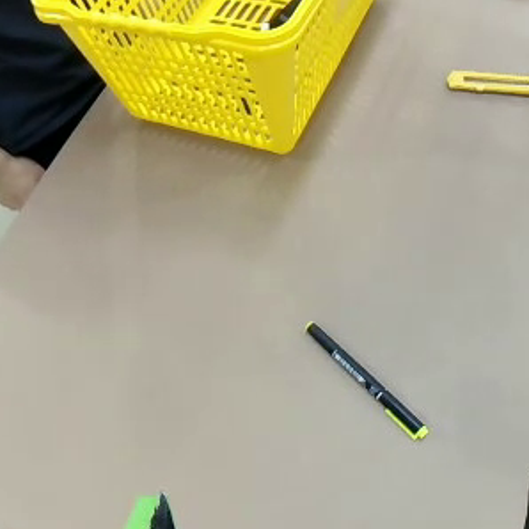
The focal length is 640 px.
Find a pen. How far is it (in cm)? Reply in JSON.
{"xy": [350, 364], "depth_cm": 51.9}
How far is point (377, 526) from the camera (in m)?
0.469
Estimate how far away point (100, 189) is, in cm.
62.3
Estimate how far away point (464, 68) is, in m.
0.657
